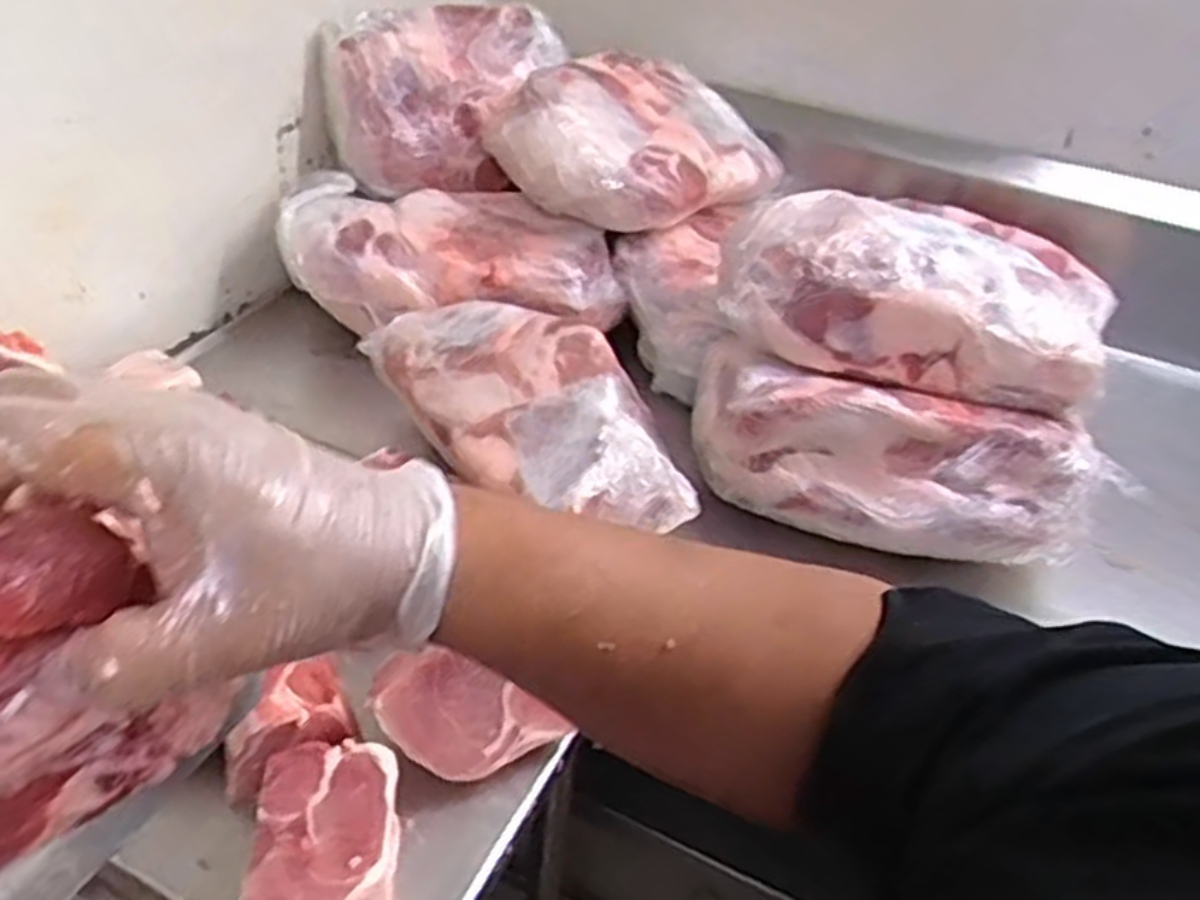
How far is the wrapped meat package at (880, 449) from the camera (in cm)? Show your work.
Endpoints: (690, 414), (1090, 515)
True span ≈ 38.9 cm
Apparent span = √((1090 - 690)² + (515 - 414)²) = 413 px
Focal length ≈ 1020 px
Depth = focal length × true span / apparent span = 1020 × 38.9 / 413 = 96.1 cm
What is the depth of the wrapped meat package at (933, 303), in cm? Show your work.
Endpoints: (721, 255), (1102, 343)
True span ≈ 37.3 cm
Apparent span = √((1102 - 721)² + (343 - 255)²) = 391 px
Depth = focal length × true span / apparent span = 1020 × 37.3 / 391 = 97.3 cm
